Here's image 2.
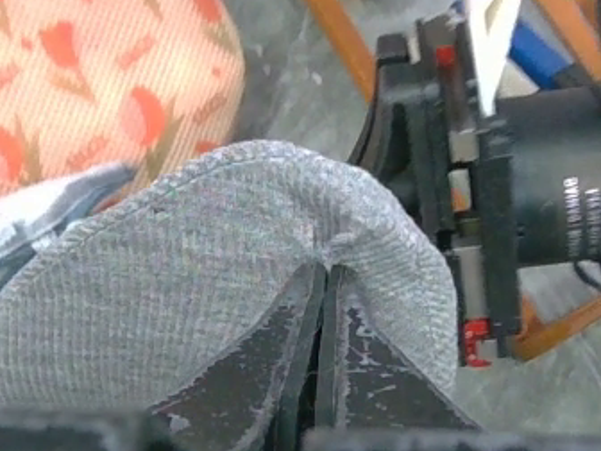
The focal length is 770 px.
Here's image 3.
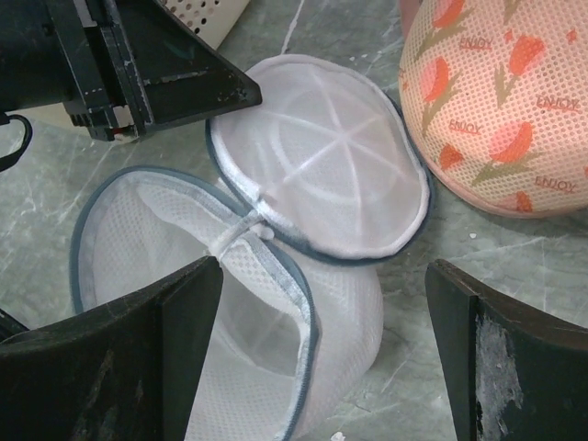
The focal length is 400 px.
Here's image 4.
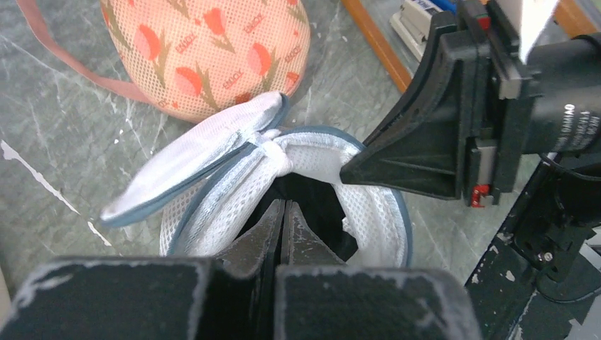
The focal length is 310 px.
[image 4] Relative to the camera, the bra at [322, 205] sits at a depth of 24 cm.
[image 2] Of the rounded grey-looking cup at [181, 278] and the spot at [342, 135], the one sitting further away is the spot at [342, 135].
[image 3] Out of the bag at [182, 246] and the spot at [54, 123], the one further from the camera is the spot at [54, 123].
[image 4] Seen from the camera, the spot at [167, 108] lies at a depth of 30 cm.
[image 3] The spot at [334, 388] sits 22 cm from the camera.
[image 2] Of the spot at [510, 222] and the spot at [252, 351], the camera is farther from the spot at [510, 222].
